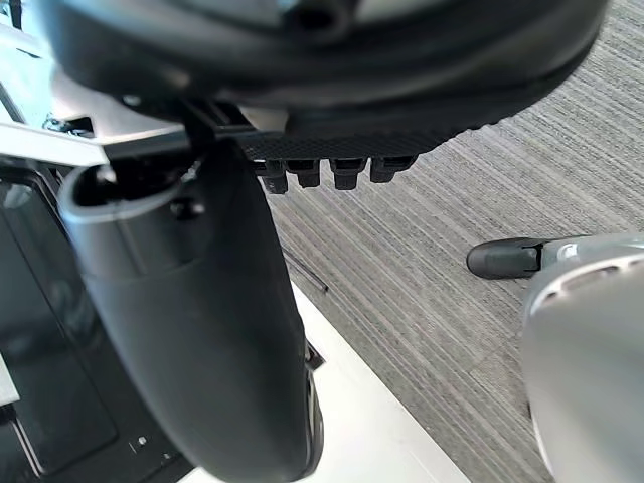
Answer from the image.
Tell me the distance between the camera and the surface at x=67, y=397.
(A) 44.1 centimetres
(B) 21.3 centimetres
(C) 14.8 centimetres
(D) 30.6 centimetres
D
What's the camera depth reading for the surface at x=166, y=468?
(A) 60.8 centimetres
(B) 233.6 centimetres
(C) 31.0 centimetres
(D) 119.2 centimetres
C
Could you check which is nearer to the camera, the surface at x=158, y=455 or the surface at x=611, y=89?
(A) the surface at x=611, y=89
(B) the surface at x=158, y=455
B
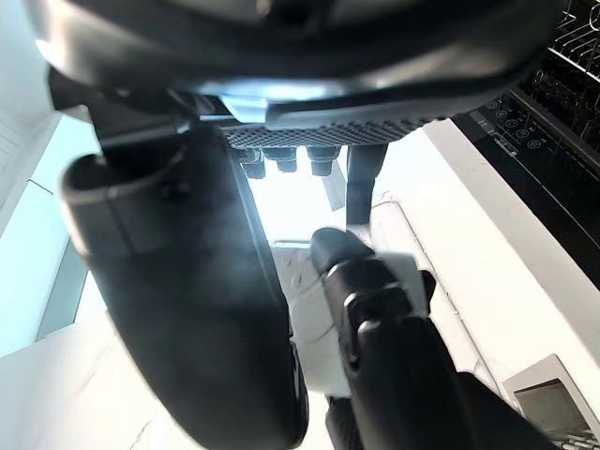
Tell me the distance between the camera and the surface at x=283, y=432.
(A) 7.3 centimetres
(B) 15.5 centimetres
A
What's the camera depth reading for the surface at x=335, y=320?
(A) 19.3 centimetres
(B) 9.8 centimetres
B
Could you check which is nearer to the camera, the surface at x=533, y=430 or the surface at x=486, y=113?
(A) the surface at x=486, y=113
(B) the surface at x=533, y=430
B
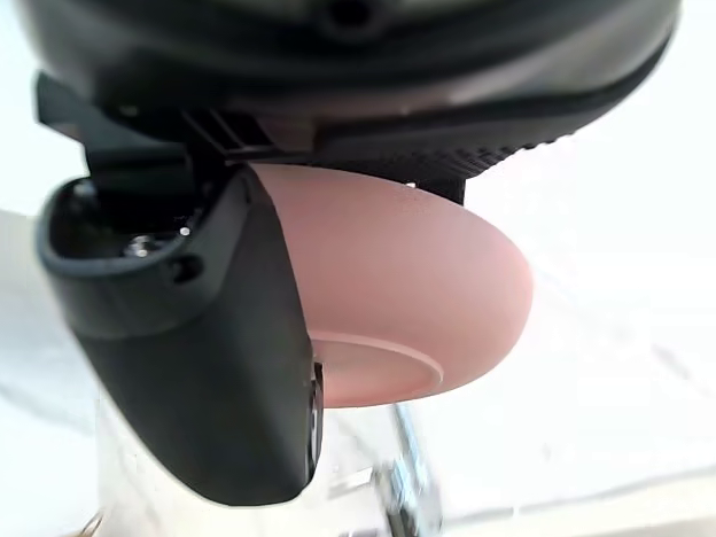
Tell me the distance between the camera and the surface at x=620, y=406.
(A) 21.6 centimetres
(B) 35.9 centimetres
B
What's the camera depth reading for the surface at x=518, y=288?
(A) 18.3 centimetres
(B) 10.8 centimetres
(C) 52.6 centimetres
(D) 31.0 centimetres
B
Could you check which is nearer to the camera, the surface at x=698, y=498 or the surface at x=708, y=240?
(A) the surface at x=698, y=498
(B) the surface at x=708, y=240
A
